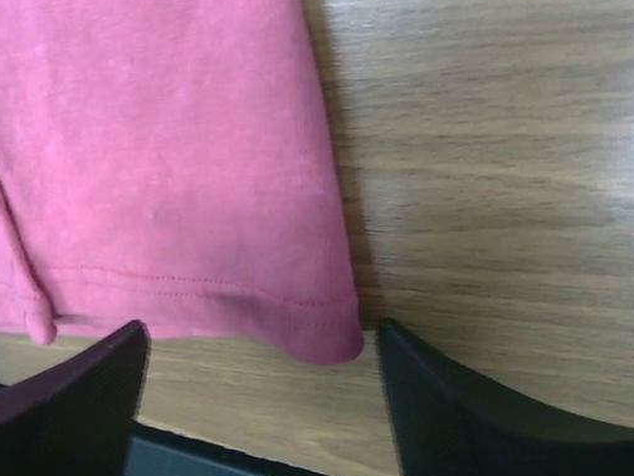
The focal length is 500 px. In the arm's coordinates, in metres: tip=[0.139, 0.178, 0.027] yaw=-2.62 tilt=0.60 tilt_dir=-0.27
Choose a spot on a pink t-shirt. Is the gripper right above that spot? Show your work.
Pink t-shirt: pixel (102, 137)
Going straight down, the gripper lands at: (277, 311)
Error right in the image ≈ -0.066 m
Error up in the image ≈ 0.050 m
Image right, in the arm's axes = (cos(yaw), sin(yaw)) = (cos(-2.62), sin(-2.62)) = (-0.867, -0.498)
Image up, in the arm's axes = (-sin(yaw), cos(yaw)) = (0.498, -0.867)
Move = error right × image right + error up × image up = -0.066 × (-0.867, -0.498) + 0.050 × (0.498, -0.867) = (0.082, -0.010) m
Goal = tip + move = (0.139, 0.178) + (0.082, -0.010) = (0.221, 0.168) m
Distance to move = √(0.082² + (-0.010)²) = 0.083 m
Lined up (within 0.02 m)? 0.083 ≥ 0.02, so no
